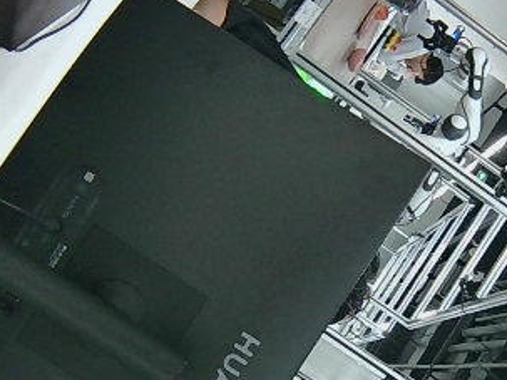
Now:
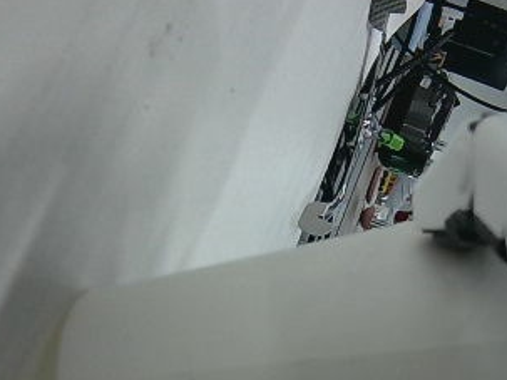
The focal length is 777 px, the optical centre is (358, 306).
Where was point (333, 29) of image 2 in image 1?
out of view
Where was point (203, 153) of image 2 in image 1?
out of view
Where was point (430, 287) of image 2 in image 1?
out of view
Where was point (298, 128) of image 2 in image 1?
out of view
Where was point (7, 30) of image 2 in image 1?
out of view
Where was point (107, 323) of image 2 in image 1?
out of view
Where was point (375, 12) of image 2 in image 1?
out of view
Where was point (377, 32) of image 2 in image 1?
out of view
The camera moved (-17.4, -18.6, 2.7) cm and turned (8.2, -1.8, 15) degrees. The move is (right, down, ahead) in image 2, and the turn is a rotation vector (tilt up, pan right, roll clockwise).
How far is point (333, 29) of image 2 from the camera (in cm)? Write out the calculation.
In image 1: out of view, so can't triangulate
Depth ≈ 37.4 cm
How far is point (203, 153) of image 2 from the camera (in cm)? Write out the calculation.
In image 1: out of view, so can't triangulate
Depth ≈ 22.0 cm
